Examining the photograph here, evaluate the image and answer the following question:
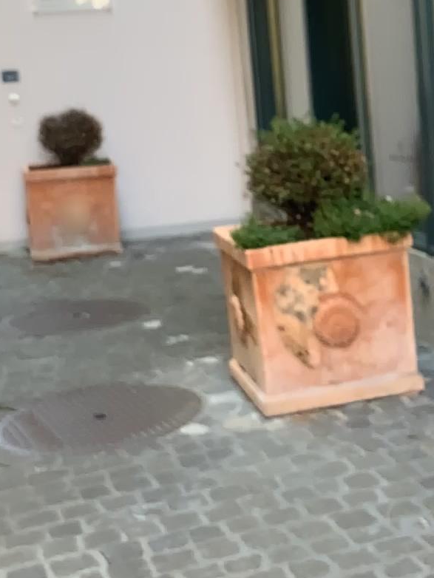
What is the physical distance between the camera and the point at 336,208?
3910mm

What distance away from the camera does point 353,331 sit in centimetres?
392

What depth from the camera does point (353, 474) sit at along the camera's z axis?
336 centimetres

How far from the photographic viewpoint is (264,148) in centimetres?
403

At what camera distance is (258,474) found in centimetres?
344

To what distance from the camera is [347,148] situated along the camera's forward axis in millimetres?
3952
